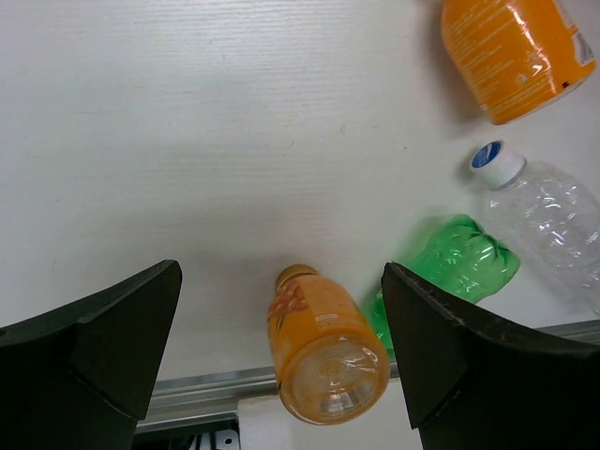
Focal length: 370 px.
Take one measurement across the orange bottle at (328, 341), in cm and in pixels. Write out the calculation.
True span ≈ 5.9 cm
Edges: (272, 352), (374, 333)
Apparent span = sqrt((374 - 272)^2 + (352 - 333)^2) = 104 px
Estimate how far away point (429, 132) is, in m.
0.282
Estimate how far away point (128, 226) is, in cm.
26.6
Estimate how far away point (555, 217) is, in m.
0.283
